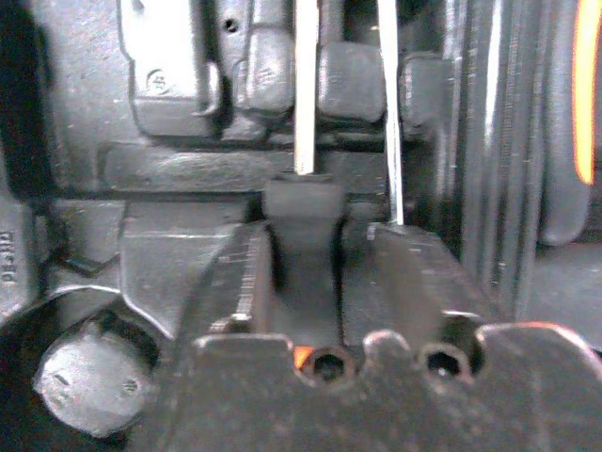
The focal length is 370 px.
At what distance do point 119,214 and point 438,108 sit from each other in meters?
0.093

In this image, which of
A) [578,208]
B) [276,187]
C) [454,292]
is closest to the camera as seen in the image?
[454,292]

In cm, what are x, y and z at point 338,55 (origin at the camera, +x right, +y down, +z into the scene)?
(1.0, -4.4, 9.9)

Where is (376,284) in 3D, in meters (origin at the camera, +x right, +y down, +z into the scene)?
(0.021, 0.017, 0.100)

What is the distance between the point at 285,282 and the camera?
9.5cm

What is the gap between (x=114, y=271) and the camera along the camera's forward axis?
0.102 meters

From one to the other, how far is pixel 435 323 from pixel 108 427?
95 mm

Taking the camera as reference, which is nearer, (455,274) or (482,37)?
(455,274)

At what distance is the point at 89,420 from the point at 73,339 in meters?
0.024

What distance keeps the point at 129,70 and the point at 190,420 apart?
0.088 metres

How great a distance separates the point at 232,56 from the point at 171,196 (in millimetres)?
42

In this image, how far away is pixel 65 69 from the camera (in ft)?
0.342

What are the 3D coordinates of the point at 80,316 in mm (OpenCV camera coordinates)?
(-61, 27, 104)

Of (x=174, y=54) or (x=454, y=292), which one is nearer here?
(x=454, y=292)

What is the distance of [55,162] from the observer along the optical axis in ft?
0.345

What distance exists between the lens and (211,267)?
0.072 metres

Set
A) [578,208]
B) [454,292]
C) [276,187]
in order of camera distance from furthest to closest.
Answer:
[578,208] → [276,187] → [454,292]

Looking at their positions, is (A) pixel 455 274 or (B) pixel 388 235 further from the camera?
(B) pixel 388 235

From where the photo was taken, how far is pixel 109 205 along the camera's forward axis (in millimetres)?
103

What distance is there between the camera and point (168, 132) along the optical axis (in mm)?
100

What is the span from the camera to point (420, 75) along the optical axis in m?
0.102

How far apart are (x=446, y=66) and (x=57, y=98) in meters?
0.109

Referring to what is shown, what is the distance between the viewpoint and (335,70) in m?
0.099
